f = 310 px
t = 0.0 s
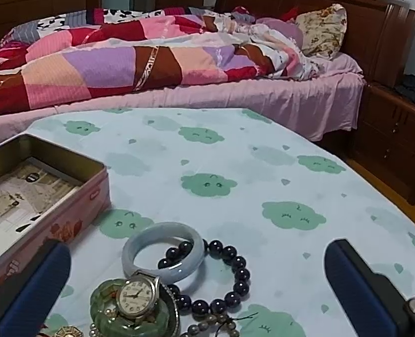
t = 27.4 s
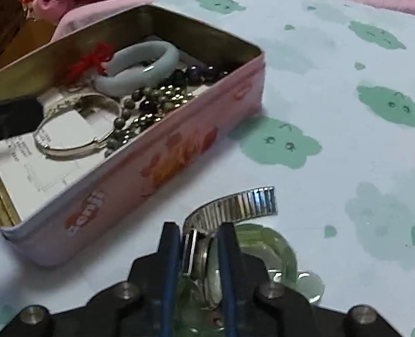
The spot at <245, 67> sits 18cm from the camera.
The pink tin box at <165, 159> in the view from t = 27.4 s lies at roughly 17cm from the camera.
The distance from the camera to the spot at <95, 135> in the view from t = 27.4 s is 21cm.
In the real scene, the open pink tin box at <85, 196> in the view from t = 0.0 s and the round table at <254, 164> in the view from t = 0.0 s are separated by 22cm, point to point.
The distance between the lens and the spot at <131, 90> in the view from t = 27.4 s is 21cm.
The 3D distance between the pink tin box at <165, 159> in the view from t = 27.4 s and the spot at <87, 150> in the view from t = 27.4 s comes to 7cm.
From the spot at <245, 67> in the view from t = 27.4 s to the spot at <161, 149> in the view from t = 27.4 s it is 7cm.
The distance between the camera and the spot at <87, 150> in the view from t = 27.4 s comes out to 20cm.
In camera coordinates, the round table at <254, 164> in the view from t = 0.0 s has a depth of 40cm.
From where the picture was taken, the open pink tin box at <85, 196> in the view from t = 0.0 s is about 27cm away.
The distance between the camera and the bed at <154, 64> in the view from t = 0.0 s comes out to 103cm.
